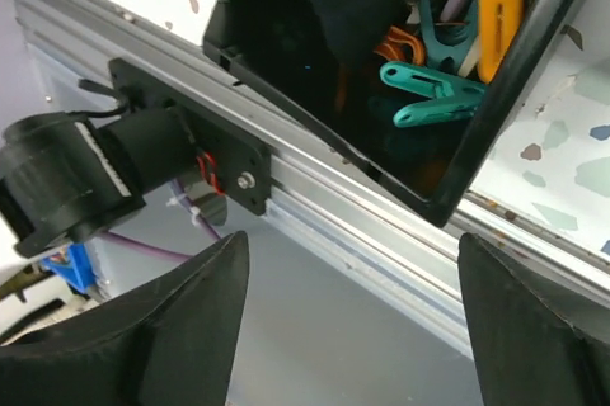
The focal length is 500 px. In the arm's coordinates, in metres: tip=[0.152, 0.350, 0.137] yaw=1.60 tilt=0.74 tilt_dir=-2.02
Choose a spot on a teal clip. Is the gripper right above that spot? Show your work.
Teal clip: at (455, 95)
Going straight down, the gripper lands at: (438, 178)
Gap right in the image: about -0.022 m (measured in the arm's xy plane; from this camera angle, the point appears right of the landing spot)
Gap up in the image: about 0.012 m
Image right, in the arm's axes = (cos(yaw), sin(yaw)) = (cos(1.60), sin(1.60)) = (-0.029, 1.000)
Image up, in the arm's axes = (-sin(yaw), cos(yaw)) = (-1.000, -0.029)
Move = gap right * image right + gap up * image up = -0.022 * (-0.029, 1.000) + 0.012 * (-1.000, -0.029) = (-0.011, -0.022) m
Target = tip + move = (0.152, 0.350) + (-0.011, -0.022) = (0.141, 0.328) m
Length of the move = sqrt((-0.011)^2 + (-0.022)^2) = 0.025 m
Lined up (within 0.02 m)? 0.025 >= 0.02, so no
